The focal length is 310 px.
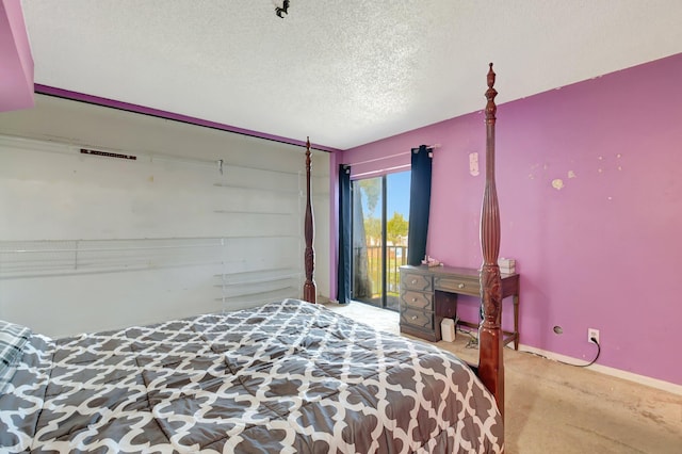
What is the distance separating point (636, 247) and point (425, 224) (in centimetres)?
187

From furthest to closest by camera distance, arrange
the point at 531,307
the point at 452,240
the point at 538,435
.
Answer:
the point at 452,240
the point at 531,307
the point at 538,435

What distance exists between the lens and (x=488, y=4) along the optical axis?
5.58ft

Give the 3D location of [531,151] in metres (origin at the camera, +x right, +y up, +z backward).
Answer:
(1.79, 0.71, -2.92)

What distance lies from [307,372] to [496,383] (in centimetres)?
91

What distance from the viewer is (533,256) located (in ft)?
9.61

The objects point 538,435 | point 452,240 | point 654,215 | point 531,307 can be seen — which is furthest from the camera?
point 452,240

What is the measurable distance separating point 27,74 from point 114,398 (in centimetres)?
232

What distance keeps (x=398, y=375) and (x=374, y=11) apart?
6.20 ft

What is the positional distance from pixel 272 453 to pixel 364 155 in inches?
163

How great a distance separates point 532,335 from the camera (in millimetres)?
2920

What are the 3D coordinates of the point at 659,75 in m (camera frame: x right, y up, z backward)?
(2.33, 1.11, -2.27)

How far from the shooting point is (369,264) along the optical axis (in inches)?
189

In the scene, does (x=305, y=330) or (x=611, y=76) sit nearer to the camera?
(x=305, y=330)

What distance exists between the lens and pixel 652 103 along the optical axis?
2.30m

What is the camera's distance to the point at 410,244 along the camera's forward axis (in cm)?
381

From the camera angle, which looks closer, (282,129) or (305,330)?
(305,330)

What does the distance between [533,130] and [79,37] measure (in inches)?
143

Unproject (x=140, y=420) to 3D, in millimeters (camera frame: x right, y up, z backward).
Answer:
(-640, -617, -987)

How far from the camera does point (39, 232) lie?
2.93 meters

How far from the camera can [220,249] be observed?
13.1 feet

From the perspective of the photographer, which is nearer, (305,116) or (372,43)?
(372,43)

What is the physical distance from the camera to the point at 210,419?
1.00 meters
